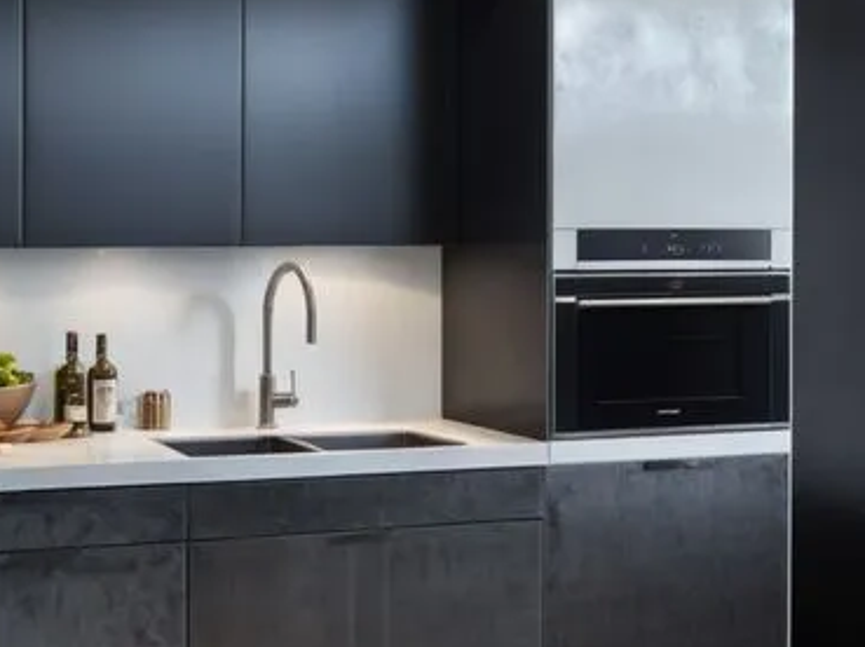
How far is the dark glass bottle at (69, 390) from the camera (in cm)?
441.0
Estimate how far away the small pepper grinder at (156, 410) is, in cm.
452.3
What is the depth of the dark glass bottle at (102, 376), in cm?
441.4
